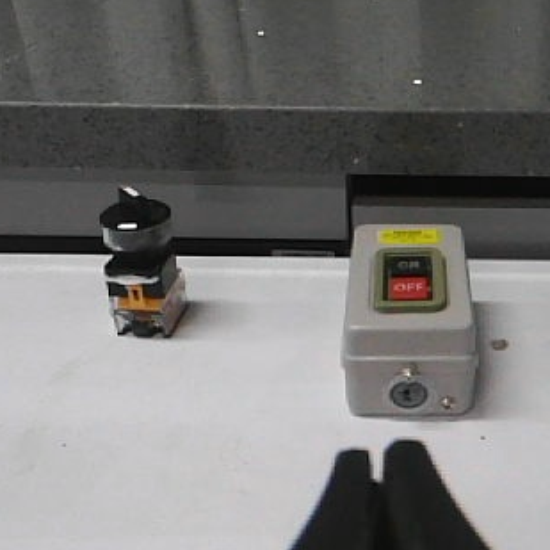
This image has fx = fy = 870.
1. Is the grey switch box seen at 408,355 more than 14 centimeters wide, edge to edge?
No
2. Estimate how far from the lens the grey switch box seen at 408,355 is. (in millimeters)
I'd say 375 millimeters.
